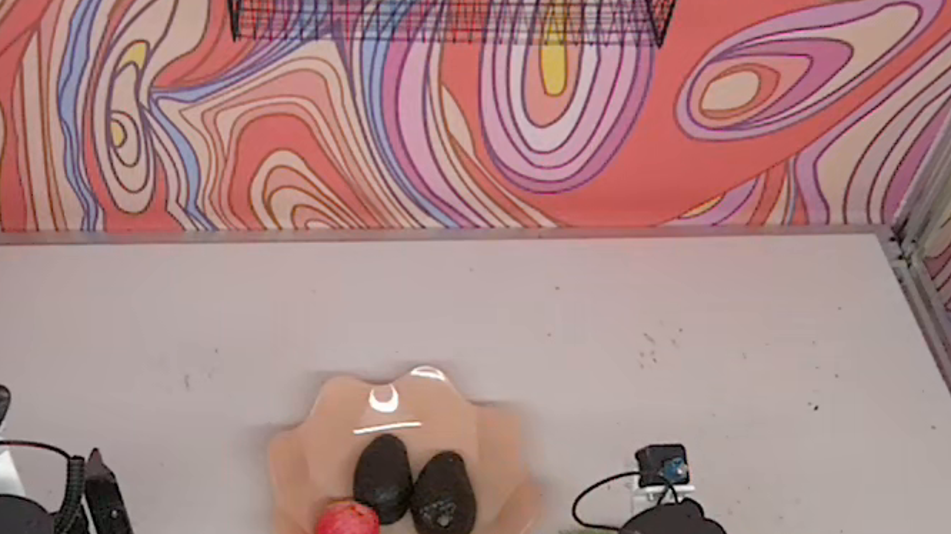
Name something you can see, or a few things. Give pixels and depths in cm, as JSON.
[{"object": "red fake apple", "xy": [346, 531], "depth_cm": 91.7}, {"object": "pink plastic fruit bowl", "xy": [411, 484], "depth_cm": 97.5}]
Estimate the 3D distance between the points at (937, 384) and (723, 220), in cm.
30.8
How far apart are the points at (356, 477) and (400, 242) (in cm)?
39.0
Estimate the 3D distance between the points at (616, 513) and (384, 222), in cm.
46.7
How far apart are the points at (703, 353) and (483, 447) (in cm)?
28.8
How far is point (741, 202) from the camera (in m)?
1.26
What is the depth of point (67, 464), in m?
0.58
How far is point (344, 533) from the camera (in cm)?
91.6
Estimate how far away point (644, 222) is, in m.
1.28
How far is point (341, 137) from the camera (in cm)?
118.5
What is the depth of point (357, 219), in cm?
127.4
